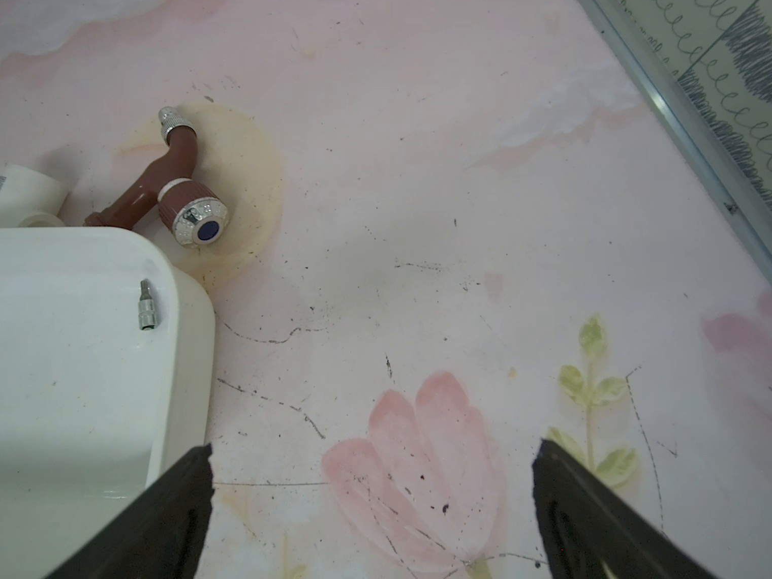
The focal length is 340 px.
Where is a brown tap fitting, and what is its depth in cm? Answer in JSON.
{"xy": [192, 209], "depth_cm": 21.9}
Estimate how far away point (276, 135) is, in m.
0.270
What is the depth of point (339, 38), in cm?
28.7
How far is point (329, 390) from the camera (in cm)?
22.3
